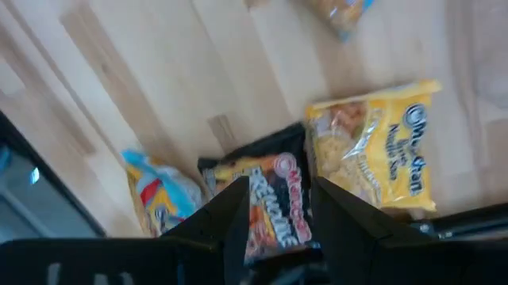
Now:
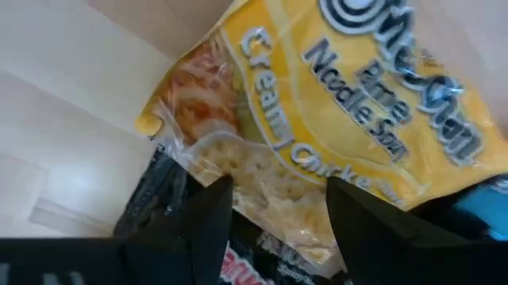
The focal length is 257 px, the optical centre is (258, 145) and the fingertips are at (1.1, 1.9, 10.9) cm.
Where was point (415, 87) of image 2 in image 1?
[412, 155]
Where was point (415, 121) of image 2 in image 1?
[405, 167]
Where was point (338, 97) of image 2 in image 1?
[386, 144]
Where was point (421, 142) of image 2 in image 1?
[403, 177]
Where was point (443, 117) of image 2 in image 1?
[414, 171]
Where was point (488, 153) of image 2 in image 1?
[422, 194]
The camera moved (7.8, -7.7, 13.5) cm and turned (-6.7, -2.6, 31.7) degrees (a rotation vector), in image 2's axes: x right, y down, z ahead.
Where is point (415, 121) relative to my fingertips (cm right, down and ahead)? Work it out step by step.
Match in image 1: (405, 167)
Lens distortion: small
Without the rotation = (405, 167) rotated by (6.7, 2.6, -31.7) degrees = (404, 51)
Shift in y = 51 - 121 = -70 px
Pixels from centre = 51 - 145 = -94 px
Depth = (focal length * move down - pixels from centre * move ahead) / shift = (257 * (-7.7) - (-94) * 13.5) / (-70) = (-1978.9 - (-1269)) / (-70) = -709.9 / (-70) = 10.1 cm
Right of the camera = (x - centre x) * depth / focal length = (415 - 258) * 10.1 / 257 = 6.2 cm
Down from the camera = (y - centre y) * depth / focal length = (121 - 145) * 10.1 / 257 = -0.9 cm
Offset = (right, down, depth) - fingertips = (6.2, -0.9, 10.1) - (1.1, 1.9, 10.9) = (5.1, -2.8, -0.8) cm
Between the fingers? no
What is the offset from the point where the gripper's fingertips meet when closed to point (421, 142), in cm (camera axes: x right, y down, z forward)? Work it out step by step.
Match in image 1: (403, 177)
Lens distortion: small
Without the rotation = (403, 177) rotated by (6.7, 2.6, -31.7) degrees = (407, 62)
Shift in y = 62 - 142 = -80 px
Pixels from centre = 62 - 145 = -83 px
Depth = (focal length * move down - pixels from centre * move ahead) / shift = (257 * (-7.7) - (-83) * 13.5) / (-80) = (-1978.9 - (-1120.5)) / (-80) = -858.4 / (-80) = 10.7 cm
Right of the camera = (x - centre x) * depth / focal length = (421 - 258) * 10.7 / 257 = 6.8 cm
Down from the camera = (y - centre y) * depth / focal length = (142 - 145) * 10.7 / 257 = -0.1 cm
Offset = (right, down, depth) - fingertips = (6.8, -0.1, 10.7) - (1.1, 1.9, 10.9) = (5.7, -2.0, -0.2) cm
Between the fingers? no
